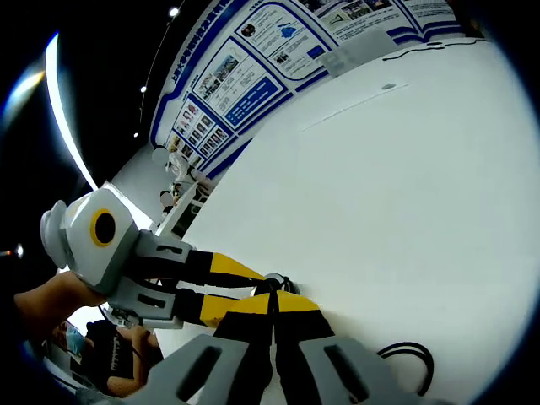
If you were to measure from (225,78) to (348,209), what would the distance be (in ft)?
8.404

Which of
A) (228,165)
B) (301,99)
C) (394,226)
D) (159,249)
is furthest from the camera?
(228,165)

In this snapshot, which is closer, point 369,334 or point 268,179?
point 369,334

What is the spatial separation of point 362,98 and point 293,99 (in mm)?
1976

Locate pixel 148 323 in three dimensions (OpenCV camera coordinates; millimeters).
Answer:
(-94, 87, 89)

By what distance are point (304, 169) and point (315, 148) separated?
0.174 feet

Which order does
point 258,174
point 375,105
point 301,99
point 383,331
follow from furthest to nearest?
point 301,99
point 258,174
point 375,105
point 383,331

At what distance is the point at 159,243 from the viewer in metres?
0.140

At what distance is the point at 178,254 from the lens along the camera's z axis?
0.453ft

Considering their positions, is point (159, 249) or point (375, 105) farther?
point (375, 105)

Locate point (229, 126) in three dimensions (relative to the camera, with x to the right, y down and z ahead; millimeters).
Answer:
(-709, -1324, 2581)

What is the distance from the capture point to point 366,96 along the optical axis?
0.978ft

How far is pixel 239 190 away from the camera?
44.9 cm

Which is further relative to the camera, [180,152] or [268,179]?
[180,152]

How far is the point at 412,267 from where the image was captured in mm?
85

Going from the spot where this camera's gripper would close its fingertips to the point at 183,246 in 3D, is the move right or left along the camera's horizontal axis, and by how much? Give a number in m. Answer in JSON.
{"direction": "left", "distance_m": 0.086}

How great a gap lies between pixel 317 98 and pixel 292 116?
0.431 ft

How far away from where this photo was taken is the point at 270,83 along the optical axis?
1.829 m

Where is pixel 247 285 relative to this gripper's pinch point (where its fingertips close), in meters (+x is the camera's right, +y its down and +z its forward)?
(-0.026, 0.004, 0.017)

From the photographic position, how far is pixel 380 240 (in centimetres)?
11.6

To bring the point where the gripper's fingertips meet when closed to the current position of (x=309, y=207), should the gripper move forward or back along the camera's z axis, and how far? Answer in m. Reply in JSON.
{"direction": "forward", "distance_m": 0.081}

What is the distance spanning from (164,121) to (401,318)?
4.006m

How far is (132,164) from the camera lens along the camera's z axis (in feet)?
10.419

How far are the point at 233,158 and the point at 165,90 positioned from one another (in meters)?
1.873

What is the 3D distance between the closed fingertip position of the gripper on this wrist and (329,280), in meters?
0.040

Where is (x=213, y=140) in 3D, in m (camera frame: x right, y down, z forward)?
(-1.088, -1.234, 2.926)

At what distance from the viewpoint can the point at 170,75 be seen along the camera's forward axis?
1.912 meters
